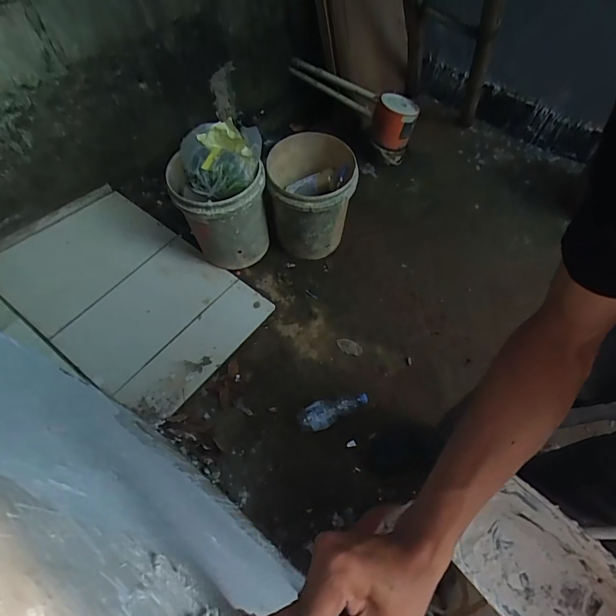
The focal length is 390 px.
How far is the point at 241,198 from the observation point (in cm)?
128.1

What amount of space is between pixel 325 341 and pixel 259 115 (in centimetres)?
141.0

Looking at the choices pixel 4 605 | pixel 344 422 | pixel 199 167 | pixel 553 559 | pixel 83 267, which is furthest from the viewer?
pixel 83 267

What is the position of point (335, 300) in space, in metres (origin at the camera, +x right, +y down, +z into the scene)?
(0.108, -0.029, 1.563)

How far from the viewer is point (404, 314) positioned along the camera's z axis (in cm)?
152.6

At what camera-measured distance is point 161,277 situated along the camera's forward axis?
5.037ft

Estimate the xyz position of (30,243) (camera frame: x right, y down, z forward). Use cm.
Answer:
(-117.2, -27.3, 166.1)

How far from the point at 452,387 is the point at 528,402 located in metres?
1.087

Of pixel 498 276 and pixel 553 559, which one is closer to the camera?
pixel 553 559

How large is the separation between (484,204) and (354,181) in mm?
909

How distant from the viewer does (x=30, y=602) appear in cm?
15.5

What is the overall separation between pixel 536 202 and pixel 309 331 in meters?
1.269

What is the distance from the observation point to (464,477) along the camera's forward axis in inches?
12.59

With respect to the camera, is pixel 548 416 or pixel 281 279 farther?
pixel 281 279

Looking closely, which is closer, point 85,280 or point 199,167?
point 199,167

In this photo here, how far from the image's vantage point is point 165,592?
0.860 ft

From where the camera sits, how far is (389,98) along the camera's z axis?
1.818m

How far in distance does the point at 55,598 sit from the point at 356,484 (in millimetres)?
1180

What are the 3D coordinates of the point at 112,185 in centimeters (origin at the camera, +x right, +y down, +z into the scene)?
(-88.6, -55.6, 178.3)

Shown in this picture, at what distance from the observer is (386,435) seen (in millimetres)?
1308

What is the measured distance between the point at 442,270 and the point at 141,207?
1.377 m

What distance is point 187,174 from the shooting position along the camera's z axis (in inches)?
48.23

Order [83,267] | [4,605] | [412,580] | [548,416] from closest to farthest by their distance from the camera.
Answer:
[4,605]
[412,580]
[548,416]
[83,267]
